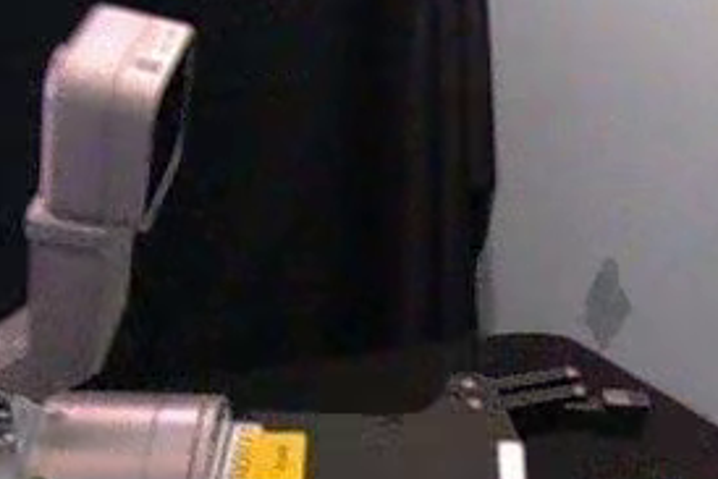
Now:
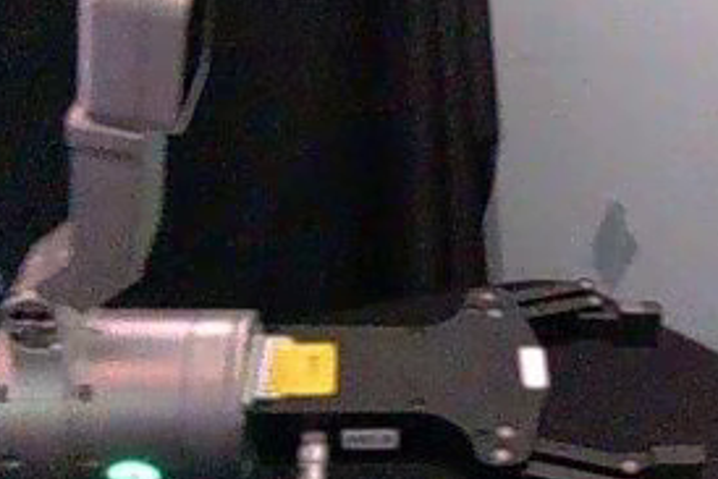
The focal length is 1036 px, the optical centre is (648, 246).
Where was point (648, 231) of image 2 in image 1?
[642, 292]
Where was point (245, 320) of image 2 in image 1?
[211, 407]
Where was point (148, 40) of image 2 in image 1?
[114, 137]
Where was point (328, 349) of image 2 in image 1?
[298, 439]
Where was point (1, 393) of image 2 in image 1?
out of view
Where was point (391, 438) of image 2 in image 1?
out of view
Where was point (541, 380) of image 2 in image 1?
out of view
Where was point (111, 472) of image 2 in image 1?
out of view
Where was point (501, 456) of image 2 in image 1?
out of view
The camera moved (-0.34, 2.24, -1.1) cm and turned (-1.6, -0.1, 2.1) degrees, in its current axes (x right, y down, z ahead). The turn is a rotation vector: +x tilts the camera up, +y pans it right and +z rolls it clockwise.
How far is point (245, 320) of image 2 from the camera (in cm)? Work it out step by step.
Same point in image 1: (211, 407)
Lens distortion: small
Without the rotation = (211, 407) rotated by (1.6, 0.1, -2.1) degrees = (221, 393)
Parallax in y = 393 − 320 = 73 px
Pixels from centre = 393 − 246 = 147 px
Depth = (focal length × move down − pixels from centre × move ahead) ÷ parallax = (1036 × 2.24 − 147 × (-1.1)) ÷ 73 = (2320.64 − (-161.7)) ÷ 73 = 2482.34 ÷ 73 = 34.0 cm
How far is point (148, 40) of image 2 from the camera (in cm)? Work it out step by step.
Same point in image 1: (114, 137)
Lens distortion: small
Without the rotation = (114, 137) rotated by (1.6, 0.1, -2.1) degrees = (110, 127)
Parallax in y = 127 − 40 = 87 px
Pixels from centre = 127 − 246 = -119 px
Depth = (focal length × move down − pixels from centre × move ahead) ÷ parallax = (1036 × 2.24 − (-119) × (-1.1)) ÷ 87 = (2320.64 − 130.9) ÷ 87 = 2189.74 ÷ 87 = 25.2 cm
